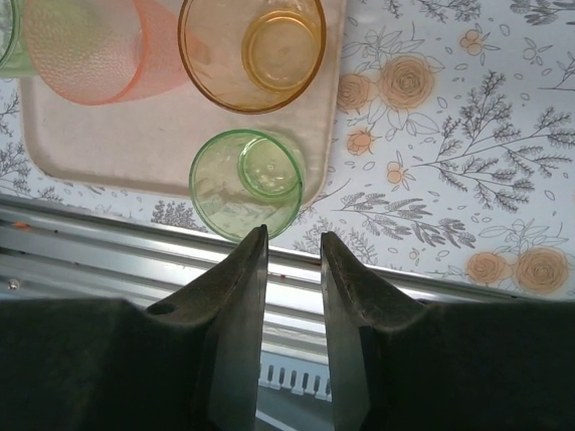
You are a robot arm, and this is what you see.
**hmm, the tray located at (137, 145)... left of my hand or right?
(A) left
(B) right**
A

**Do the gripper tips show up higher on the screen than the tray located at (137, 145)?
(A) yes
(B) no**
B

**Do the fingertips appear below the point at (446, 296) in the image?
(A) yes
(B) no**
B

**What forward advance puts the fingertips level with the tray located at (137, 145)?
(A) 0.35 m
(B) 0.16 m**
B

